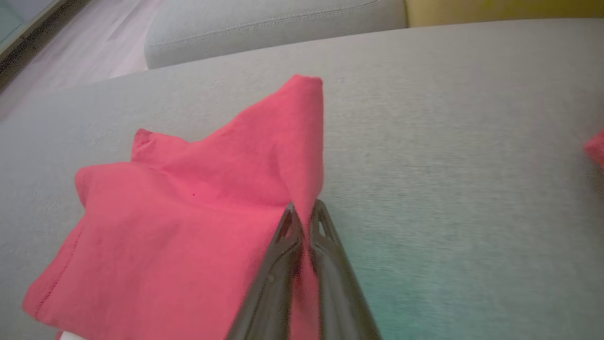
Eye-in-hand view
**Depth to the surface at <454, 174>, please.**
161 millimetres

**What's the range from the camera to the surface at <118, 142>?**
253 millimetres

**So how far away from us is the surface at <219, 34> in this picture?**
443 millimetres

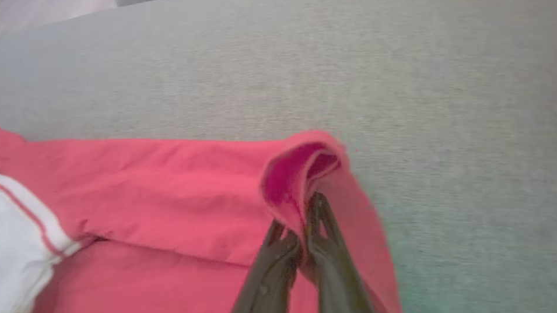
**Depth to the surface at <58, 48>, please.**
375 millimetres

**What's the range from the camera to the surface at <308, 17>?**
276 millimetres

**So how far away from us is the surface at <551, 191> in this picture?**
149 millimetres

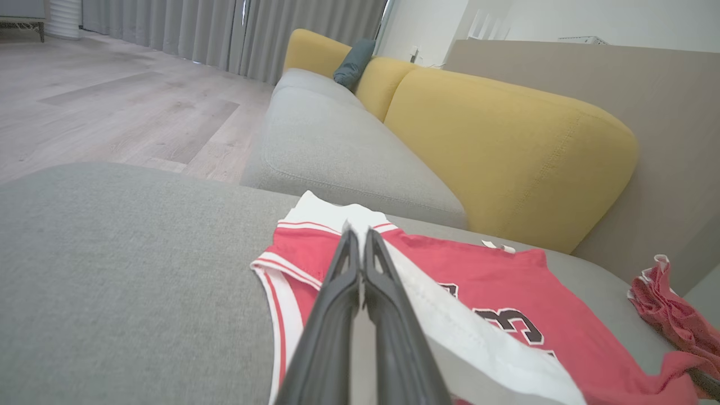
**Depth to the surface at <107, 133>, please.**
1100 millimetres

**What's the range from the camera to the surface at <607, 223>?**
718 millimetres

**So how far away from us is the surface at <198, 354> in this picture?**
172 millimetres

